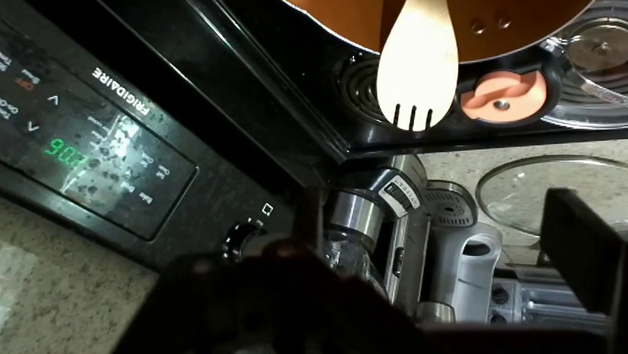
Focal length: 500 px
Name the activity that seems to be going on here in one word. Cooking
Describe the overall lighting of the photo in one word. Dim
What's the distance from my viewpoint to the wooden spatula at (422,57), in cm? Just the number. 38.1
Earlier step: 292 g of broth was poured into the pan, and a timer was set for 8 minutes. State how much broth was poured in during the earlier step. 292 g of broth
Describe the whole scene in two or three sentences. A black Frigidaire stove with coil burners is seen at a tilted angle, with a light wooden slotted utensil overlapping an orange-brown pan. A peach-colored object rests on the stovetop near the pan. Silver and gray appliances and a clear glass lid sit on the speckled counter beside the stove.
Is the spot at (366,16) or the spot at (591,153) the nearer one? spot at (366,16)
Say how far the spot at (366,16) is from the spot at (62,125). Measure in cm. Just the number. 28.1
